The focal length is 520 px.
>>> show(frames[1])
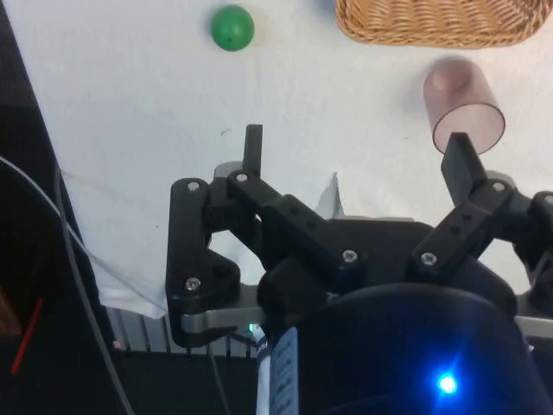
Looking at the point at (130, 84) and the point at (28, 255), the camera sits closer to the point at (130, 84).
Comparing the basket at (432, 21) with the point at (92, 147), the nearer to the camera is the basket at (432, 21).
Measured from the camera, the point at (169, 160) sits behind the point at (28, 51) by 4.3 inches.
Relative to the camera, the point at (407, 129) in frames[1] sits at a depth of 25.3 inches.
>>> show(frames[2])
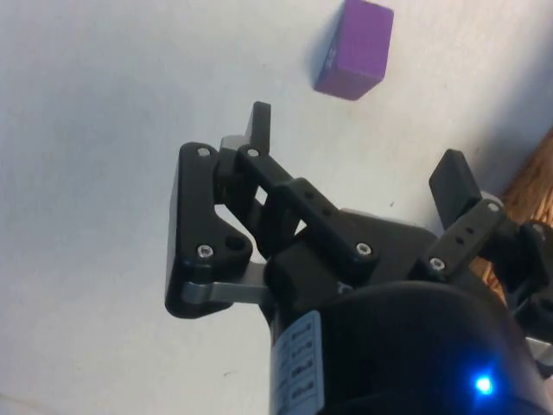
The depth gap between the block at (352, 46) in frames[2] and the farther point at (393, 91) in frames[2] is 1.8 inches.
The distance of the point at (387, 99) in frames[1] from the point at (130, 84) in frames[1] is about 11.8 inches.
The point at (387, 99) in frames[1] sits 24.1 inches from the camera.
